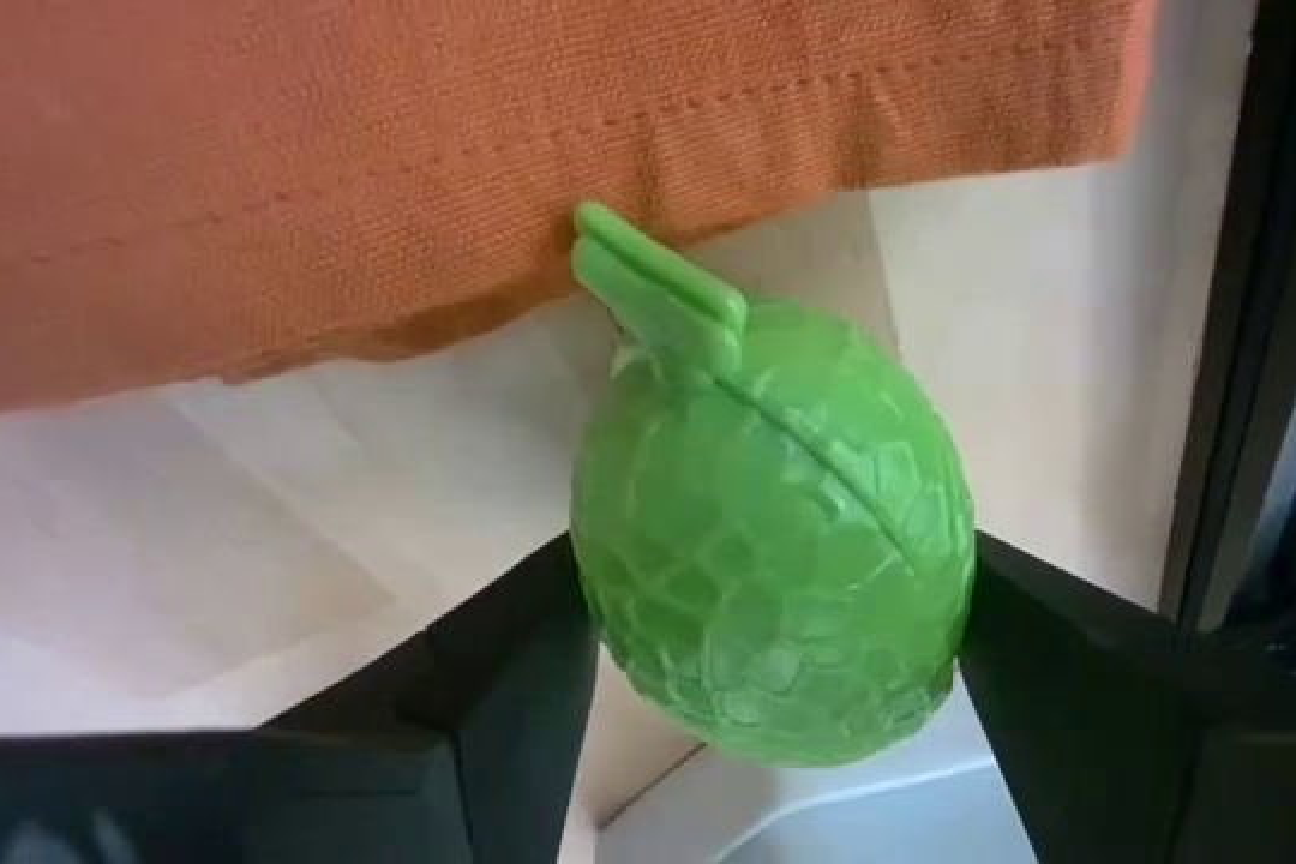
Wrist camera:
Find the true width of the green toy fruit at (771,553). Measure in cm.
roughly 4.3 centimeters

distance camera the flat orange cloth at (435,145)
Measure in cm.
roughly 6.8 centimeters

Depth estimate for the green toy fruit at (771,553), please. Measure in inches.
roughly 3.0 inches

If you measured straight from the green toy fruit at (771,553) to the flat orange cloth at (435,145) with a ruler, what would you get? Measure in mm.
roughly 48 millimeters

